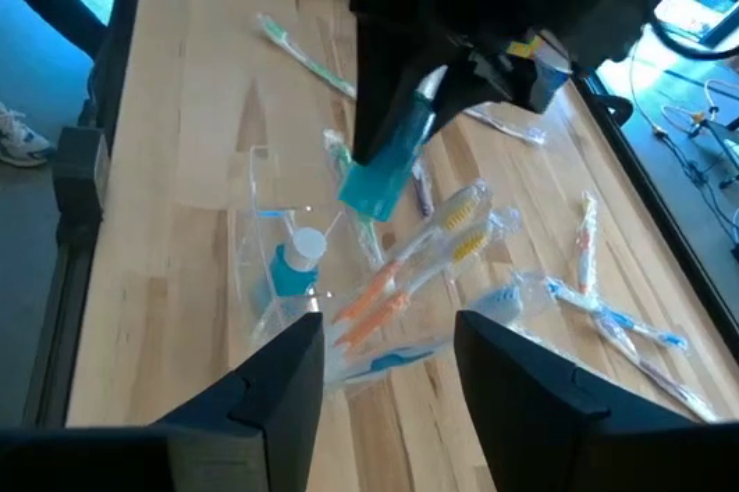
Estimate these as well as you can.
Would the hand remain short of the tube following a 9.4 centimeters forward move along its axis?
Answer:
Yes
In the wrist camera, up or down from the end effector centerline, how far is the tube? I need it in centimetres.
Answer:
0.3 centimeters up
